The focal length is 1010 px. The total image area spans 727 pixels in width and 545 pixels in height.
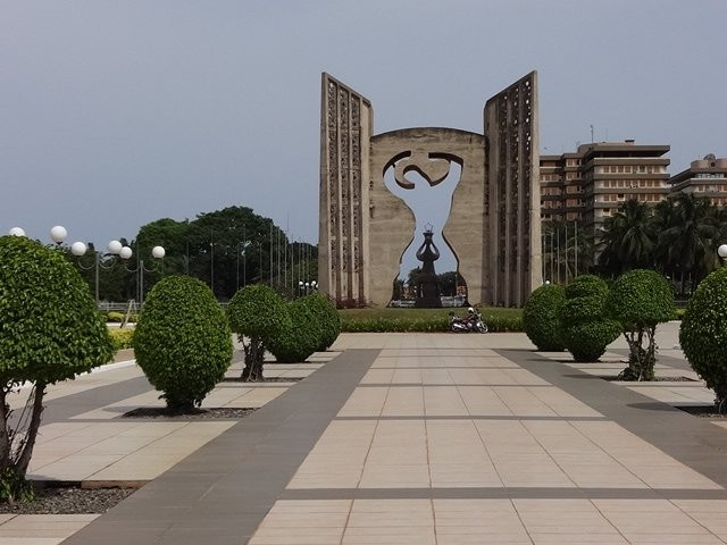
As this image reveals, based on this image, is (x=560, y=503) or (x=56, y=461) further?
(x=56, y=461)

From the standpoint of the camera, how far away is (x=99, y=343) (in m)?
7.65

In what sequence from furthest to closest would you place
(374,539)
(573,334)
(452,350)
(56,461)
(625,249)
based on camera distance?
(625,249)
(452,350)
(573,334)
(56,461)
(374,539)

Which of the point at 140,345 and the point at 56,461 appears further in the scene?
the point at 140,345

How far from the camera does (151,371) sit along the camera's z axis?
12188mm

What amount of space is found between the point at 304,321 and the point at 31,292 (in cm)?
1517

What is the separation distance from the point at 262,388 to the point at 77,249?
10.7 meters

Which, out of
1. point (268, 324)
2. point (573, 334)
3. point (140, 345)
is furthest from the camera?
point (573, 334)

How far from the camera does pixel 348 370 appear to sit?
20391mm

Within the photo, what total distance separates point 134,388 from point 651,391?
333 inches

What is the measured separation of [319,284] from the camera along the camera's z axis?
4416cm

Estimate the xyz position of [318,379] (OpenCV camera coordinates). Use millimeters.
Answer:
(-808, 1933, 18109)

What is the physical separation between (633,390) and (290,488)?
9597mm

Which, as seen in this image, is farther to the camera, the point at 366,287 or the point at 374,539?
the point at 366,287

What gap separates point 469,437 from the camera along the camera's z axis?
10508mm

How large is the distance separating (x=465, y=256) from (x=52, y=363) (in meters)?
39.1

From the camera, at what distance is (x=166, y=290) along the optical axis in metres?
12.4

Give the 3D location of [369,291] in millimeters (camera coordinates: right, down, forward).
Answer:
(283, 848, 45500)

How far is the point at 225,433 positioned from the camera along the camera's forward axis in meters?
10.9

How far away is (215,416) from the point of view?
1260 centimetres

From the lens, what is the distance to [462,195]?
1797 inches

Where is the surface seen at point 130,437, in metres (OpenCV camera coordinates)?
(-2.48, 1.76, 10.70)

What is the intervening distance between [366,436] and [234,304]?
6.40 metres
